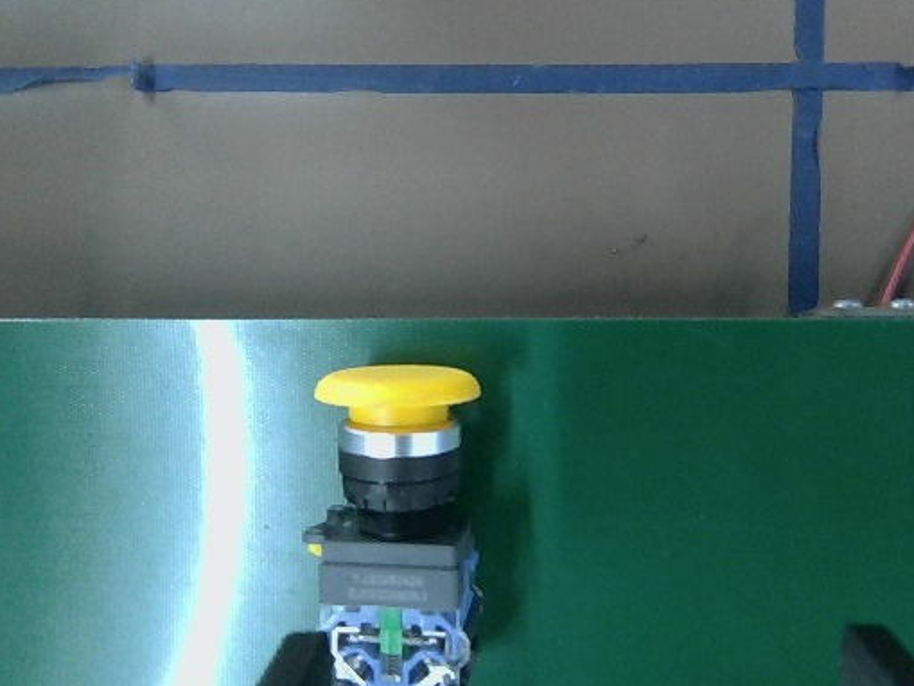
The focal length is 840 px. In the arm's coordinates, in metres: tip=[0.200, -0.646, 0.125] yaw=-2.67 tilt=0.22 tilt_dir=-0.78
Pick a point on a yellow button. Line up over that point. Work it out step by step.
Yellow button: at (397, 399)
Spot straight below the gripper: (581, 585)
Error right in the image ≈ -0.044 m
Error up in the image ≈ 0.050 m
Image right, in the arm's axes = (cos(yaw), sin(yaw)) = (cos(-2.67), sin(-2.67)) = (-0.891, -0.454)
Image up, in the arm's axes = (-sin(yaw), cos(yaw)) = (0.454, -0.891)
Move = error right * image right + error up * image up = -0.044 * (-0.891, -0.454) + 0.050 * (0.454, -0.891) = (0.062, -0.025) m
Target = tip + move = (0.200, -0.646) + (0.062, -0.025) = (0.262, -0.671) m
Length of the move = sqrt(0.062^2 + (-0.025)^2) = 0.067 m
Lined up before moving (within 0.02 m)? 0.067 >= 0.02, so no
